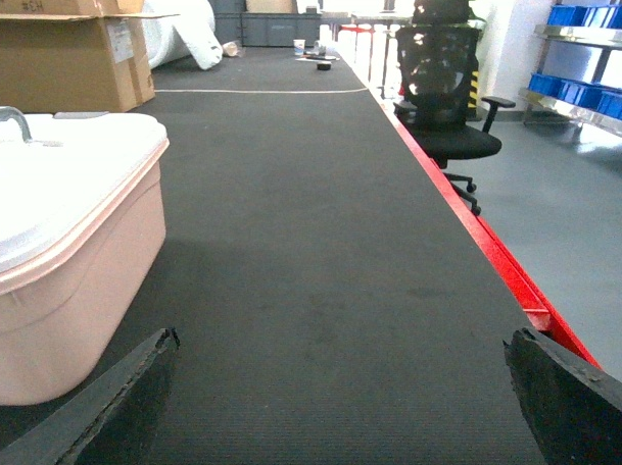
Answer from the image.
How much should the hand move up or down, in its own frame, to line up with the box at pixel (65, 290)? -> down by 10.1 cm
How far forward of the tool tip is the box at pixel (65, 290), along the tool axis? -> ~15.6 cm
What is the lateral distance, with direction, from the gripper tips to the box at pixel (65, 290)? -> left by 17.9 cm
